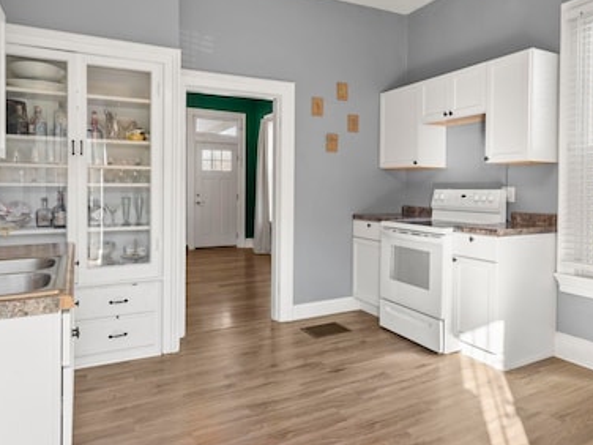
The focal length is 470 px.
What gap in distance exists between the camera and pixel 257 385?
2.97 meters

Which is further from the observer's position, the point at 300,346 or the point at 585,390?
the point at 300,346

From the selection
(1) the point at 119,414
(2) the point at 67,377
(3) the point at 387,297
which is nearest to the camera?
(2) the point at 67,377

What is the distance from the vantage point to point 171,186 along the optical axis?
11.4 feet

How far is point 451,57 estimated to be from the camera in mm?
4075

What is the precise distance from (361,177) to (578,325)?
2266 mm

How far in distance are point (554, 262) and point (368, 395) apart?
164 centimetres

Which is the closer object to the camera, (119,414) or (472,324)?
(119,414)

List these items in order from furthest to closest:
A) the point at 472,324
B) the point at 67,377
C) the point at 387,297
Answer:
the point at 387,297, the point at 472,324, the point at 67,377

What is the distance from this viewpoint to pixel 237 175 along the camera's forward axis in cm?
860

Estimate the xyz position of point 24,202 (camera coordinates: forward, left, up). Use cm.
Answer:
(325, 177, 14)

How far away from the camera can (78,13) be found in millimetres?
3198

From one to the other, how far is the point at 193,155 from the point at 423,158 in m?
5.05

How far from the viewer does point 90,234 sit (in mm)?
3395

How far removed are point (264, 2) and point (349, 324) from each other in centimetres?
292

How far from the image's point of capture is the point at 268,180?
312 inches

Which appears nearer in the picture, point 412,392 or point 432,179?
point 412,392

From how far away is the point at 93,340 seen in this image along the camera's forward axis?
3331 mm

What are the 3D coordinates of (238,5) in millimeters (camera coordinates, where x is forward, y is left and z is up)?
(3931, 479, 1858)

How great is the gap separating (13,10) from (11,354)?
255 centimetres

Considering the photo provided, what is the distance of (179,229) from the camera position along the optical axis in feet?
11.7

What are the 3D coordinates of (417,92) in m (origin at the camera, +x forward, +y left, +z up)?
(4.11, -1.11, 1.19)

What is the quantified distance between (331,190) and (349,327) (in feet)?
4.16
